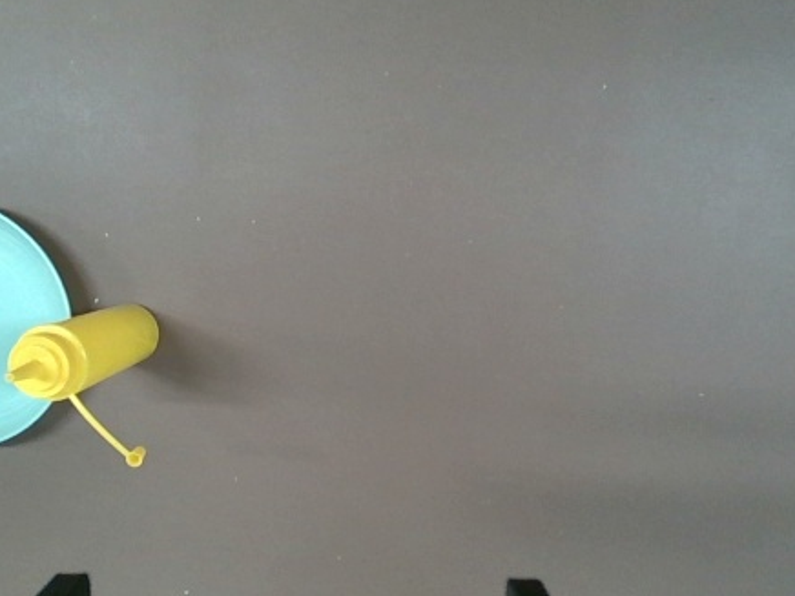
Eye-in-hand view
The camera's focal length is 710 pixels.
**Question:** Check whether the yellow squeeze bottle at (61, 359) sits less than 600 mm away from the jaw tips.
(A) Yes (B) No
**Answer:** A

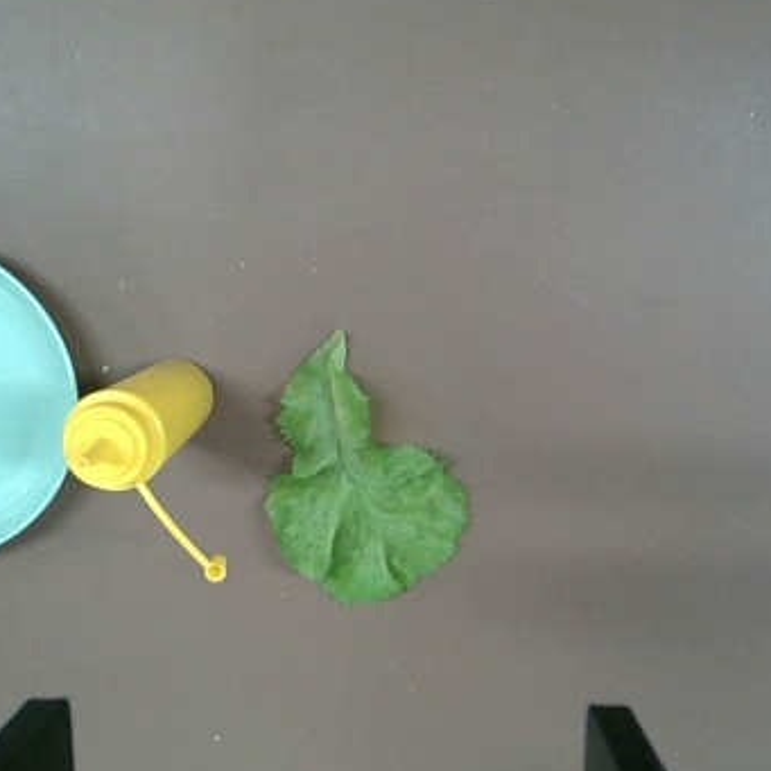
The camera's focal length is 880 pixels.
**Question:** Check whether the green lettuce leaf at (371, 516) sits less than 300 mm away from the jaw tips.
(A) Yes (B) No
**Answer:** B

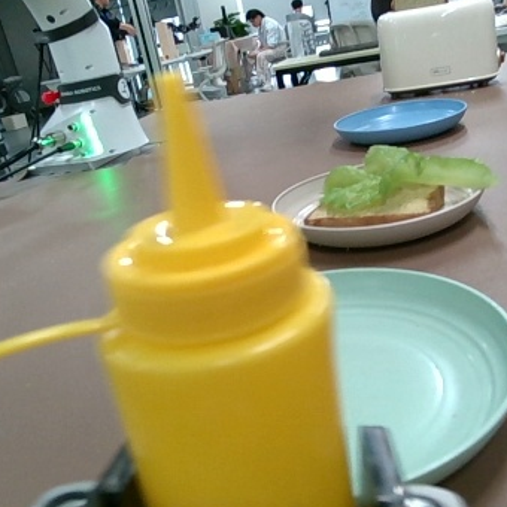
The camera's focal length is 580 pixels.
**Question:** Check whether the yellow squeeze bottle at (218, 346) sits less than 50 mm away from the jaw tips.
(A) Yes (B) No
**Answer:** B

